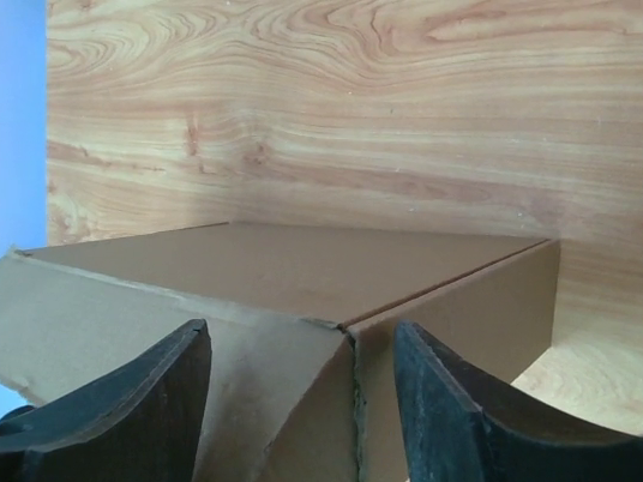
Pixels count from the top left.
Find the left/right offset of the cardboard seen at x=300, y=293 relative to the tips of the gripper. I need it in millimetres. Right 6 millimeters.
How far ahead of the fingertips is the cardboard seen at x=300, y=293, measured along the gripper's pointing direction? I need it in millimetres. 28 millimeters.
